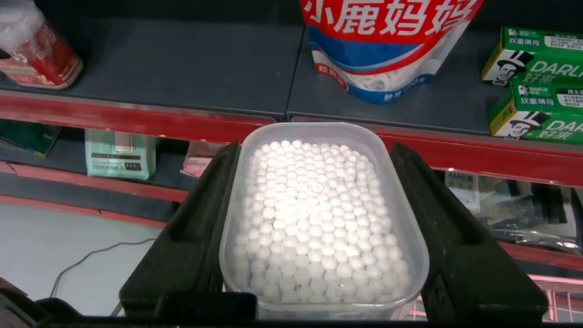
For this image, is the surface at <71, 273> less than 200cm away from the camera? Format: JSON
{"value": true}
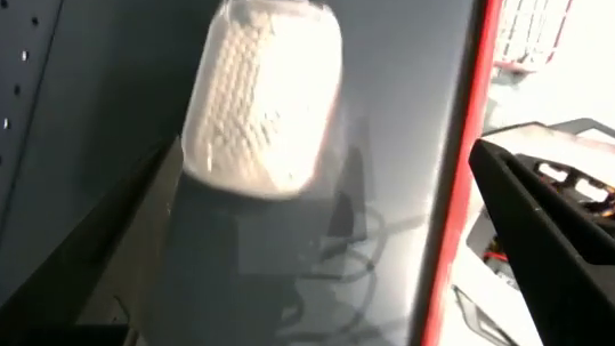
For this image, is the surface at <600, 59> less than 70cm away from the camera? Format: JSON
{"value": false}
